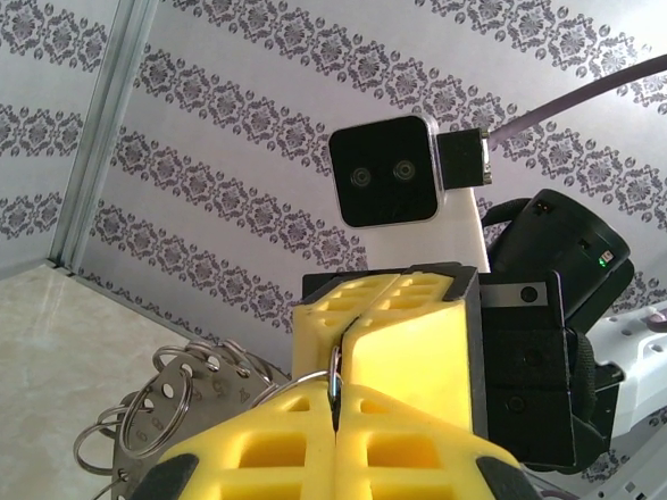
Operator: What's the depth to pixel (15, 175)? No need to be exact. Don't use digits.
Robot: Sixty-one centimetres
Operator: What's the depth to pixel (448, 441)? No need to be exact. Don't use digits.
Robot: Seven centimetres
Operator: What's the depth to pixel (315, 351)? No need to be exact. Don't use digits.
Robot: Eleven centimetres
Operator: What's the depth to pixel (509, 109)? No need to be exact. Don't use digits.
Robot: Sixty-two centimetres
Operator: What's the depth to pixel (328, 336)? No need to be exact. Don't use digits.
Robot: Ten centimetres
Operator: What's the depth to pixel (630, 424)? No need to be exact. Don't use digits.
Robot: Twenty-seven centimetres
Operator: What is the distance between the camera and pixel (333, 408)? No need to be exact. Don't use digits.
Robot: Eight centimetres
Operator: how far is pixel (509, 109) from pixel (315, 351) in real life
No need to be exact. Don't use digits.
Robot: Sixty-one centimetres
